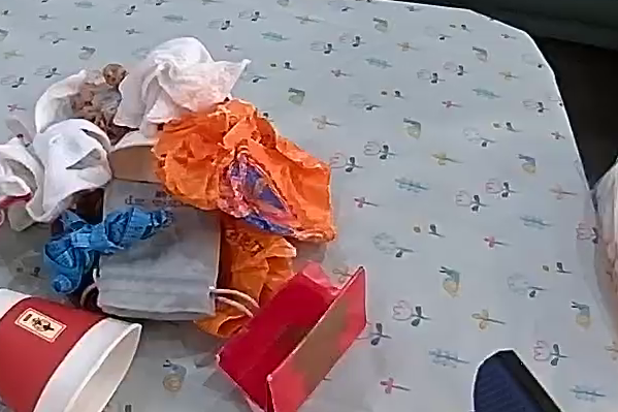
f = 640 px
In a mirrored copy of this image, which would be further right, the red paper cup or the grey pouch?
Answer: The red paper cup
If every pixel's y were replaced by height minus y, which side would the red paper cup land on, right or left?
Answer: Left
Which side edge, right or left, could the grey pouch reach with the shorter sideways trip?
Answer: Left
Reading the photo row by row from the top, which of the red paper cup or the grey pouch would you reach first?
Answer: The grey pouch
